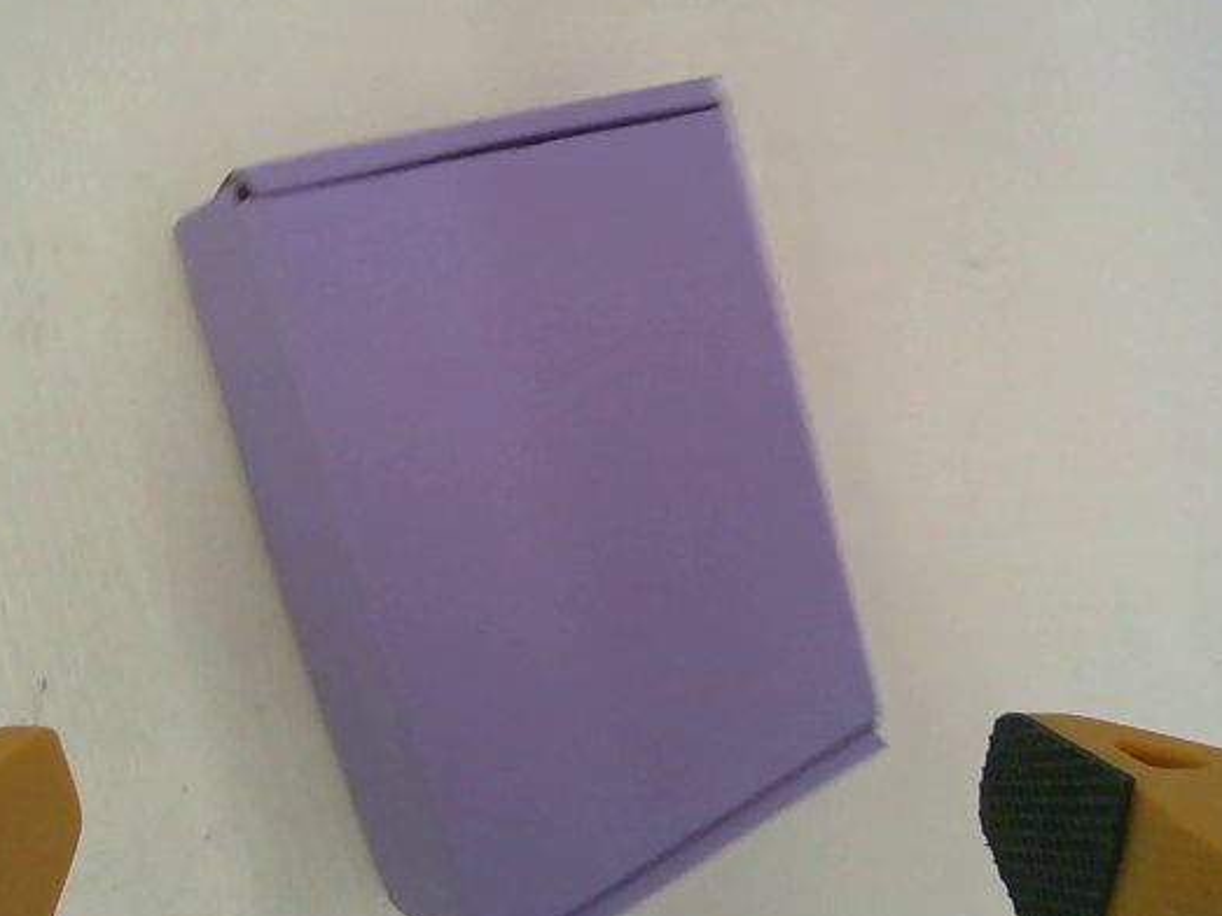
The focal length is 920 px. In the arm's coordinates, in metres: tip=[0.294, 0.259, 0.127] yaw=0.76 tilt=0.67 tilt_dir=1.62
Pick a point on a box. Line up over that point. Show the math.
Box: pixel (475, 304)
Going straight down, the gripper lands at: (349, 641)
Gap right in the image ≈ 0.017 m
Gap up in the image ≈ 0.058 m
Image right, in the arm's axes = (cos(yaw), sin(yaw)) = (cos(0.76), sin(0.76)) = (0.725, 0.689)
Image up, in the arm's axes = (-sin(yaw), cos(yaw)) = (-0.689, 0.725)
Move = gap right × image right + gap up × image up = 0.017 × (0.725, 0.689) + 0.058 × (-0.689, 0.725) = (-0.028, 0.054) m
New position = tip + move = (0.294, 0.259) + (-0.028, 0.054) = (0.266, 0.313) m
Distance to move = √((-0.028)² + 0.054²) = 0.061 m
Lined up already (within 0.02 m)? 0.061 ≥ 0.02, so no
